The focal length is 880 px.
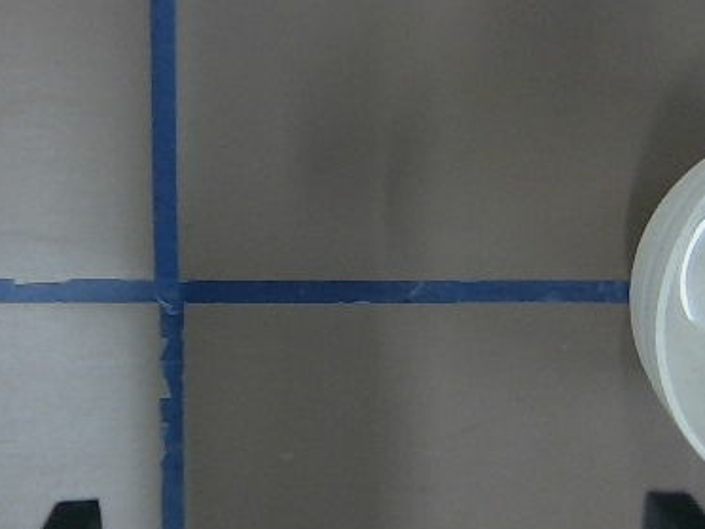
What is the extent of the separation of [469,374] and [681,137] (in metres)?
0.136

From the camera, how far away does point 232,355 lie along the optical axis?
0.375 metres

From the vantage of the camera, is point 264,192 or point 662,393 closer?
point 662,393

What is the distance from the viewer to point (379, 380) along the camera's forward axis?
38.7 centimetres

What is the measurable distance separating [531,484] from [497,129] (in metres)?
0.161

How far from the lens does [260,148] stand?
35.6 cm

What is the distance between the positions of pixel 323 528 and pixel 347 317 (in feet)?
0.317

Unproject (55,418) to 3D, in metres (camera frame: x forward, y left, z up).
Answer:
(0.370, 0.125, -0.065)

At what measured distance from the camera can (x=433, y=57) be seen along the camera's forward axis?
0.358 m

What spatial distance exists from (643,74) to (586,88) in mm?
25

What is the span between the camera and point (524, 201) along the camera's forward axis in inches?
14.86

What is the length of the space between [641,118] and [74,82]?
23.6 cm

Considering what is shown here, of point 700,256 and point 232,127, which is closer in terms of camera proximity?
point 232,127

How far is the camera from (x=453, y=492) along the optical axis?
40.4cm

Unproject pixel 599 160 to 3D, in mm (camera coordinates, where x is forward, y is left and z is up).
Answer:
(378, -105, 45)

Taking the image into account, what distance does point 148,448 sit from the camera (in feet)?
1.243

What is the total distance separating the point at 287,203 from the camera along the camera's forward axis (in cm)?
36.3

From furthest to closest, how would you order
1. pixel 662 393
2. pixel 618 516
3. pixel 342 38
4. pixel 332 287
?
pixel 618 516 > pixel 332 287 > pixel 342 38 > pixel 662 393

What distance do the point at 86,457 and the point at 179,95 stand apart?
0.522ft

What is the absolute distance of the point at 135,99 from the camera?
344 millimetres

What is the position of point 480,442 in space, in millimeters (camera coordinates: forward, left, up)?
(400, -56, -78)

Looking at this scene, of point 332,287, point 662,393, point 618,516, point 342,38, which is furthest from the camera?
point 618,516

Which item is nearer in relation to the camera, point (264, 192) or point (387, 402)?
point (264, 192)
